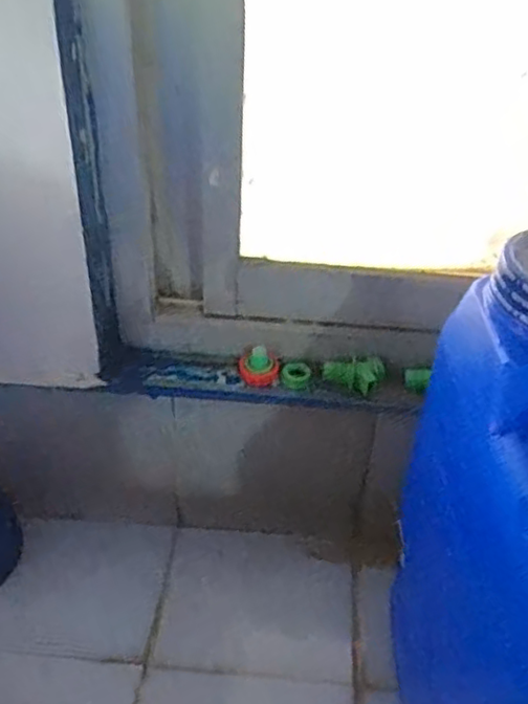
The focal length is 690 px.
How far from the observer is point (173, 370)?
69.3 centimetres

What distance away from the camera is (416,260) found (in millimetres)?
718

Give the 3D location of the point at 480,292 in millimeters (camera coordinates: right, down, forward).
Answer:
(155, -42, 488)

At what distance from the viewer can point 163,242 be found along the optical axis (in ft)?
2.247

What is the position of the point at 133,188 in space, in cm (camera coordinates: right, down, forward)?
(-11.5, -14.5, 61.8)

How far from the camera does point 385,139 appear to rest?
672 mm

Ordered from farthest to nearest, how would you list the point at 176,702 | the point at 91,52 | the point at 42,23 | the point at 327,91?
the point at 327,91 > the point at 176,702 > the point at 91,52 > the point at 42,23

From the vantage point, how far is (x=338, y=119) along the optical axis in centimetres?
68.8

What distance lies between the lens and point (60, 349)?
2.190 feet

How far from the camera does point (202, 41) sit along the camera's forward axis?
53.7cm

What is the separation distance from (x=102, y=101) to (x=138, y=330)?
8.40 inches

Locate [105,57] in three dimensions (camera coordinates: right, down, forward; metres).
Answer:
(-0.124, -0.231, 0.552)

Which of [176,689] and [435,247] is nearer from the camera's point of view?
[176,689]

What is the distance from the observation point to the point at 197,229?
648 millimetres

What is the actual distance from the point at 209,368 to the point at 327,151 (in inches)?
9.98

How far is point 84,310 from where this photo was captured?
643 mm

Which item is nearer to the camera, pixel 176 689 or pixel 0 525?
pixel 176 689

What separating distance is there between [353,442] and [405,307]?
0.157 m

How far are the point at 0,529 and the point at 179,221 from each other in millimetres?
368

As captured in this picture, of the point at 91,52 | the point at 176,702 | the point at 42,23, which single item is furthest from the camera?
the point at 176,702

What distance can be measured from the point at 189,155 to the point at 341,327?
0.712ft

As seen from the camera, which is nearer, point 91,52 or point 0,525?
point 91,52

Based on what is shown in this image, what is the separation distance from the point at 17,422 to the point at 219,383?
0.683 ft
